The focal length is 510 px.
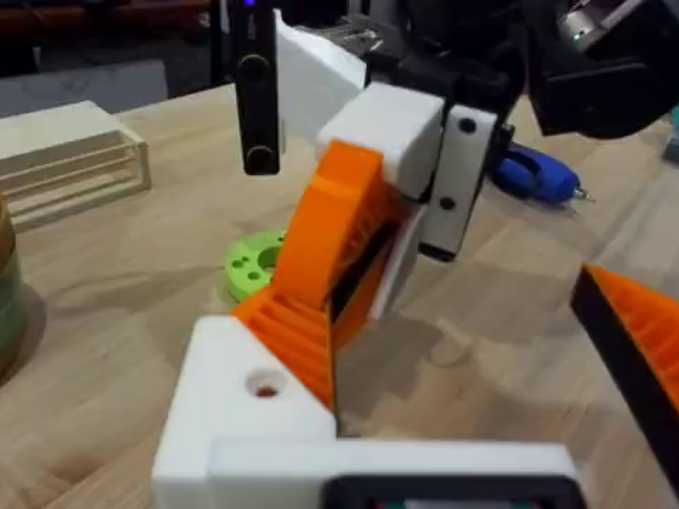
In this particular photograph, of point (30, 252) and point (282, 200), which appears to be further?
point (282, 200)

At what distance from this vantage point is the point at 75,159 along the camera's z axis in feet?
1.511

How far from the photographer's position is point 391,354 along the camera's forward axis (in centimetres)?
37.8

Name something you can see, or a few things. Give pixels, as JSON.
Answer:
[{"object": "blue screwdriver", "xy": [536, 174]}, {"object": "lime-green ring", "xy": [256, 262]}]

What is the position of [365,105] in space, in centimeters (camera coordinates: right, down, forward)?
(1.0, -5.5, 19.2)

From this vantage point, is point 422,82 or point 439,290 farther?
point 439,290

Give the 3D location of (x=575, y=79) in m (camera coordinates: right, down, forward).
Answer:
(0.124, -0.092, 0.274)

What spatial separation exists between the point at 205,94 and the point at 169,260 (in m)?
0.362

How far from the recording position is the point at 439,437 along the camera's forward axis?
0.327 metres

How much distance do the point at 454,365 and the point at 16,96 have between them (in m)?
1.405

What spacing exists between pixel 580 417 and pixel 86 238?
1.353 feet

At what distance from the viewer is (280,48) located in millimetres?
293

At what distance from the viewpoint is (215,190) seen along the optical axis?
0.524 meters

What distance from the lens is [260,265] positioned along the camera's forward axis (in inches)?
16.78

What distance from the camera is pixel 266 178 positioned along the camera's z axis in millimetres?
553

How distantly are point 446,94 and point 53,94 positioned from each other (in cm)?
146.7

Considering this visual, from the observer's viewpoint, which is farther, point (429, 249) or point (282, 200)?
point (282, 200)

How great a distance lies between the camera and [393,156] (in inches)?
6.66
